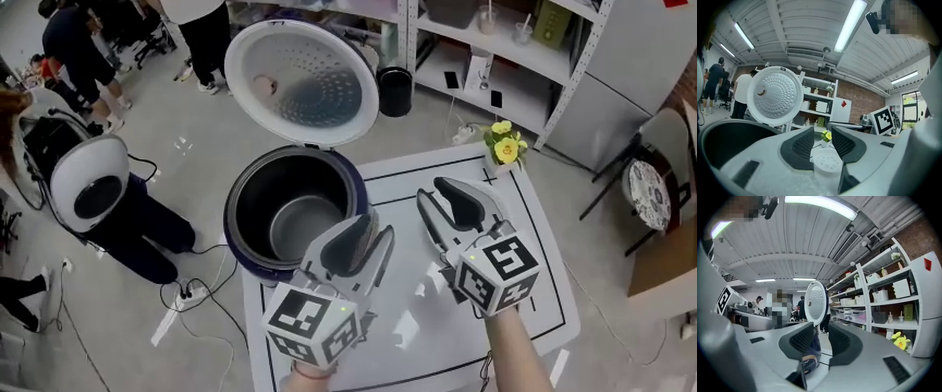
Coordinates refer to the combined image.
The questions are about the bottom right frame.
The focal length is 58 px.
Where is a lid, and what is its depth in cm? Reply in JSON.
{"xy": [816, 303], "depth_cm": 33.2}
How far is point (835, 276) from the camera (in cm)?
324.1
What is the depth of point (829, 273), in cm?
328.7
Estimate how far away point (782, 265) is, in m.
2.10
